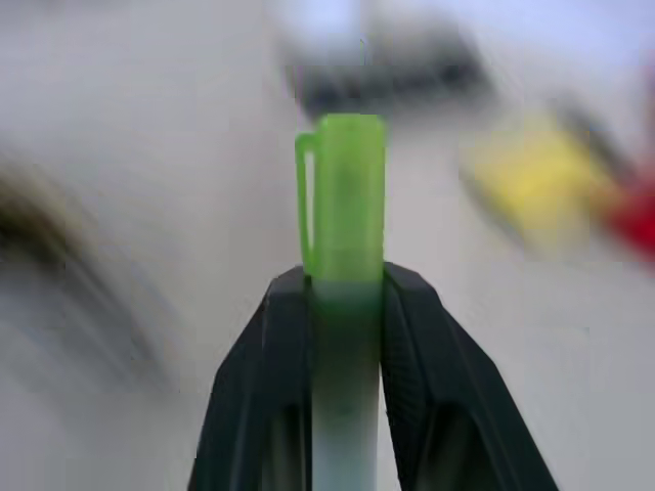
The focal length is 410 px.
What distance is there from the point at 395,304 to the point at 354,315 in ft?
0.034

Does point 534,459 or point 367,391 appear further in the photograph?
point 367,391

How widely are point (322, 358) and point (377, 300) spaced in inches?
0.65

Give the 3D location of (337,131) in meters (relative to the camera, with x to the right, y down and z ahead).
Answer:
(0.003, -0.023, 0.082)

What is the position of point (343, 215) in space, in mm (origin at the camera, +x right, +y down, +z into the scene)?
(4, -6, 82)

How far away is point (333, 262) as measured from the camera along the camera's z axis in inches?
3.27

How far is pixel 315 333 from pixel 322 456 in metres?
0.030

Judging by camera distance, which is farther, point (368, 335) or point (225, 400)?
point (368, 335)

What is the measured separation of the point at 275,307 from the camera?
72 mm

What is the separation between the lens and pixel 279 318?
2.74 inches

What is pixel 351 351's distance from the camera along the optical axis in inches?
3.30

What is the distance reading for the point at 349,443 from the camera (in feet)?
0.292

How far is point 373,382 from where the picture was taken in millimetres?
86

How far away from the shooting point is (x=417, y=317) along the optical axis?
7.0cm

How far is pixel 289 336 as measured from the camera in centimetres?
6.6

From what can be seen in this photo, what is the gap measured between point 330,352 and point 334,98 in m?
0.348

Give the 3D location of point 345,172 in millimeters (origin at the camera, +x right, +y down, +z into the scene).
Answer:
(5, -15, 82)

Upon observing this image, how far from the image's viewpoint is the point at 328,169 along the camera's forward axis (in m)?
0.082

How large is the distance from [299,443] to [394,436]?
0.067 ft

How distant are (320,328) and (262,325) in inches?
0.61

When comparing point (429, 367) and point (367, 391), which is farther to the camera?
point (367, 391)
